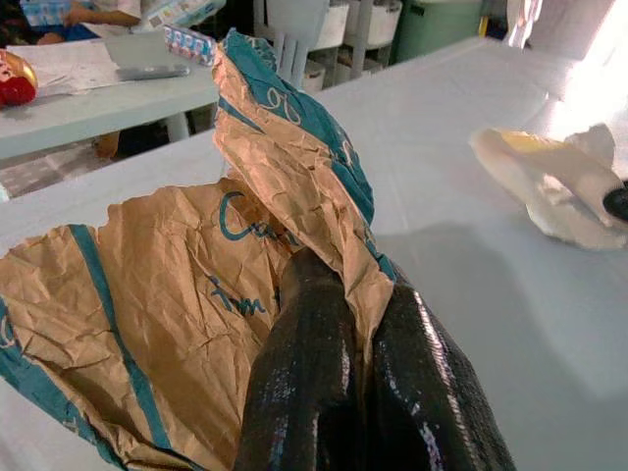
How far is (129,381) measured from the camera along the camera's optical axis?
0.269ft

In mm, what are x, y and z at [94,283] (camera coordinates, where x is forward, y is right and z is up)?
(96, -53, -12)

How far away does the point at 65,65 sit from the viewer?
1.01 metres

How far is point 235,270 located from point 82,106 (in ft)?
3.10

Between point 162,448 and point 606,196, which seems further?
point 606,196

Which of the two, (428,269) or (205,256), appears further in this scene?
(428,269)

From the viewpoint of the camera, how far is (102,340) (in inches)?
3.39

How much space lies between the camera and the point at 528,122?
1.282 ft

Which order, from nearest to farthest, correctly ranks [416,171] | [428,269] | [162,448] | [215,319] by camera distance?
[162,448] → [215,319] → [428,269] → [416,171]

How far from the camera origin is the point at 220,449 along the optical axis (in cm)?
7.5

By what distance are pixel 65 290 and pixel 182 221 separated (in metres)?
0.03

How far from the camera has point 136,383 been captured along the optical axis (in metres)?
0.08

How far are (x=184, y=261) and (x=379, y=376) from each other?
6.6 centimetres

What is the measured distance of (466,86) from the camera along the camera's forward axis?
1.483ft

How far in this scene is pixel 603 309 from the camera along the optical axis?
20.1 cm

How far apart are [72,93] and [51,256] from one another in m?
1.00

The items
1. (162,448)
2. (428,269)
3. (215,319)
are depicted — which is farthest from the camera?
(428,269)

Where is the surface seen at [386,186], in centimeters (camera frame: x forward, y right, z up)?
(26.9, 4.8, 3.2)

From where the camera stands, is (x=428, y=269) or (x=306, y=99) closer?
(x=306, y=99)

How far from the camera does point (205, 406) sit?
82 millimetres

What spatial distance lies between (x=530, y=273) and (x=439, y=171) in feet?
0.34

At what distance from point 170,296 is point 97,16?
1499mm

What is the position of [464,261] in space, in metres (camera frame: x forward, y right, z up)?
(0.218, 0.082, -0.015)
